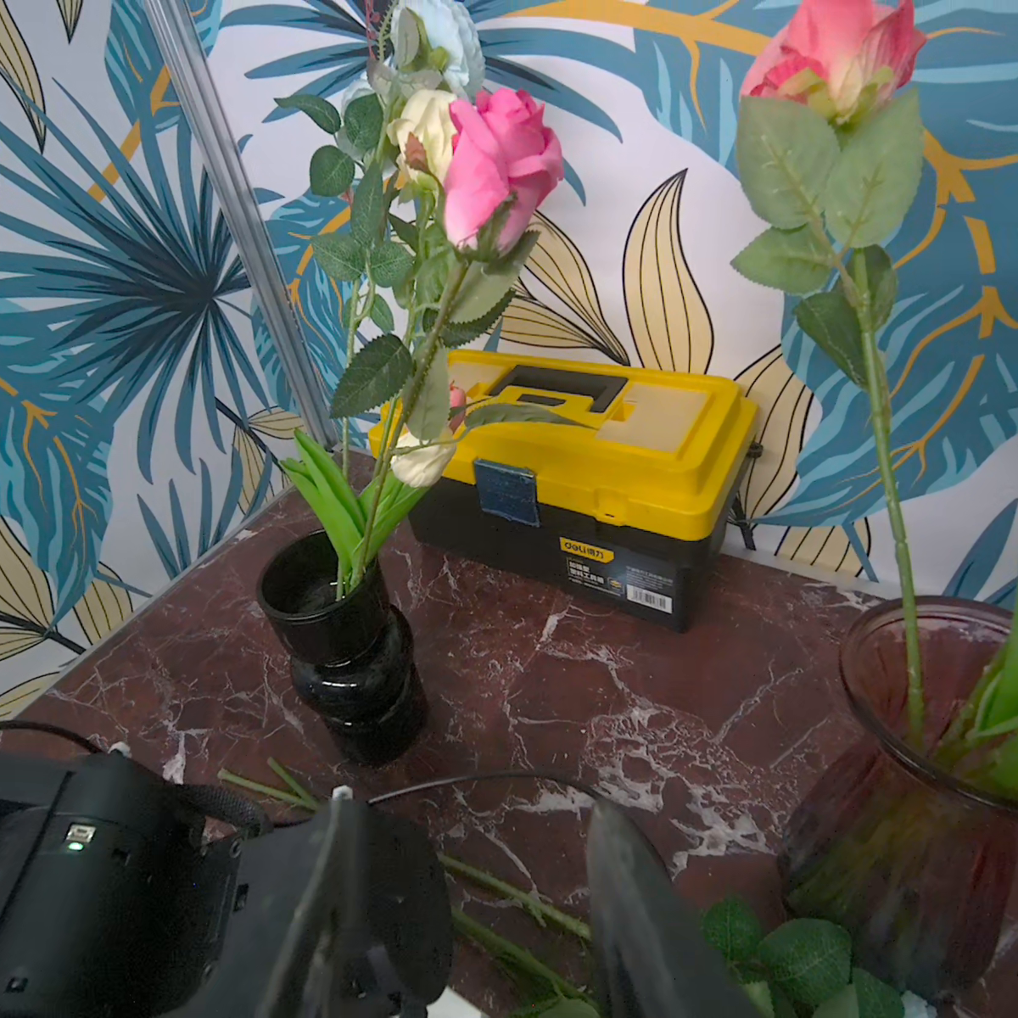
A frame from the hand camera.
Of the toolbox and the black vase, the camera is farther from the toolbox.
The longest side of the black vase is approximately 19.8cm.
For the black vase, the width is 9.8cm.
A straight line from the black vase at (350, 641) to the toolbox at (593, 506) would be 22.6cm long.
